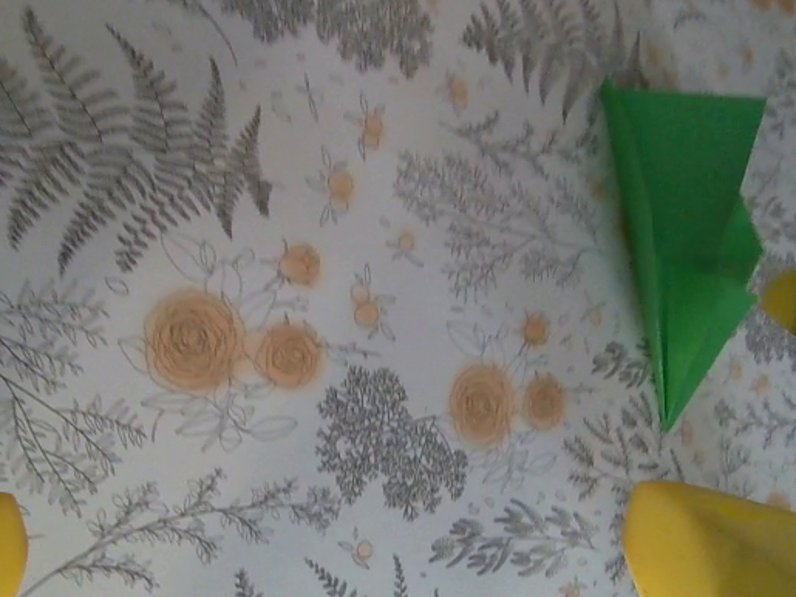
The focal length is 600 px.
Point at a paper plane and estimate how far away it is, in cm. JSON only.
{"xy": [685, 234], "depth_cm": 34.7}
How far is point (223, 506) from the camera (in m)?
0.235
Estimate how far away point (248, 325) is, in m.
0.250
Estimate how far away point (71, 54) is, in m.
0.233
